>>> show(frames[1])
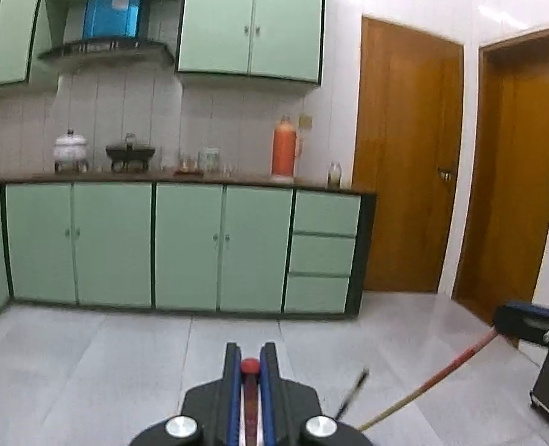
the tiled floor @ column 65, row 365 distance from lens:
1.4 m.
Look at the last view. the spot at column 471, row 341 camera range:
2.0 m.
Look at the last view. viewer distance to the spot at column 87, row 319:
1.8 m.
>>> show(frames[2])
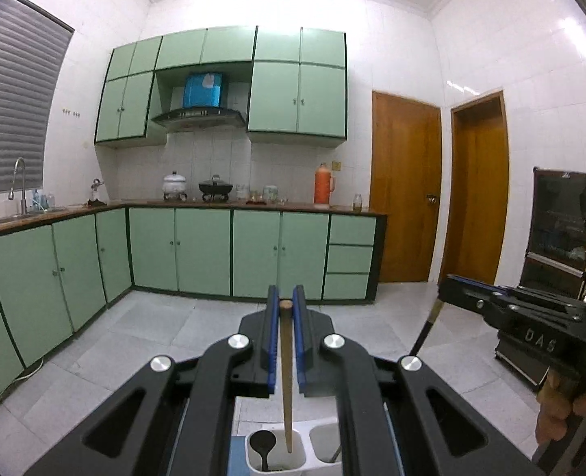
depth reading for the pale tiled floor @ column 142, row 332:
1.3 m.
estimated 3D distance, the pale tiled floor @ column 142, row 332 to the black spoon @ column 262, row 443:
1.5 m.
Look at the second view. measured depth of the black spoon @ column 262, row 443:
0.2 m.
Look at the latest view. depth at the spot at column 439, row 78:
2.2 m.
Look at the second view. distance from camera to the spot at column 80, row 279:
1.2 m.
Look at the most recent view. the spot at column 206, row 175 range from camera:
2.3 m.
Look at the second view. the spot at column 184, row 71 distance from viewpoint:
1.7 m.
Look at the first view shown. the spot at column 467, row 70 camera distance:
2.5 m.
